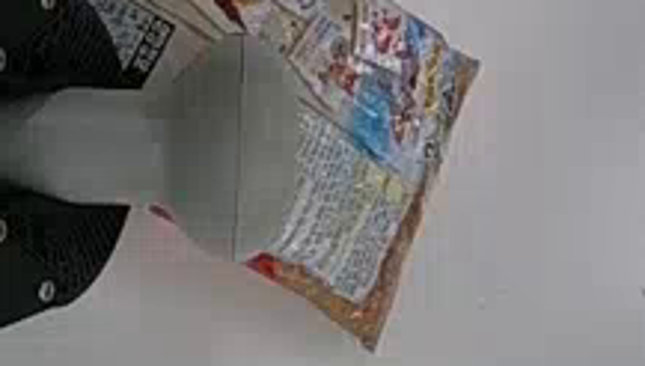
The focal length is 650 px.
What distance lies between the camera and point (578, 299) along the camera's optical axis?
18.02 inches

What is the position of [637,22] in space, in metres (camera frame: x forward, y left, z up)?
(0.539, -0.269, 0.137)

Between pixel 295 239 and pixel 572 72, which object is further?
pixel 572 72

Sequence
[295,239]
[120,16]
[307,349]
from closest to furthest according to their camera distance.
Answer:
[120,16] → [295,239] → [307,349]

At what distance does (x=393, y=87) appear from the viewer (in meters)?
0.313

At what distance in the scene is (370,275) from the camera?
1.012ft

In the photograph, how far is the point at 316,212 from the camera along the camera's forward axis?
281mm

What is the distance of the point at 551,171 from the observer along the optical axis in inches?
17.81

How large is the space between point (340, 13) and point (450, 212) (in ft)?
0.498

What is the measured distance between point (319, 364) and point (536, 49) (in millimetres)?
272

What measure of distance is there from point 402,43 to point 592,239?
0.809ft

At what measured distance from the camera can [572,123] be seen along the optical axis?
1.547 ft

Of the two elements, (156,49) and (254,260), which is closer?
(156,49)

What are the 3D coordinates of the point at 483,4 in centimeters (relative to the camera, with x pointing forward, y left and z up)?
(42.5, -10.8, 12.0)

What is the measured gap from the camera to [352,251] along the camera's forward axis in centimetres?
29.7

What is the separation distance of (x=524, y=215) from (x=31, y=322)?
1.004 ft

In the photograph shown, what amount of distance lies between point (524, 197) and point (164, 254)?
9.93 inches

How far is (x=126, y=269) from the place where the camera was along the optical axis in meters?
0.276

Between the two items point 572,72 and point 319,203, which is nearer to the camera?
point 319,203

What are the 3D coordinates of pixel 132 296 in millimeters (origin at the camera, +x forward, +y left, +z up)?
(277, 80, -47)

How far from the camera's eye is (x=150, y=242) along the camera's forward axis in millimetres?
283

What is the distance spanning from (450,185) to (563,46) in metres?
0.167

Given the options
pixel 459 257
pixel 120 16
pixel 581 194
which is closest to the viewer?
pixel 120 16
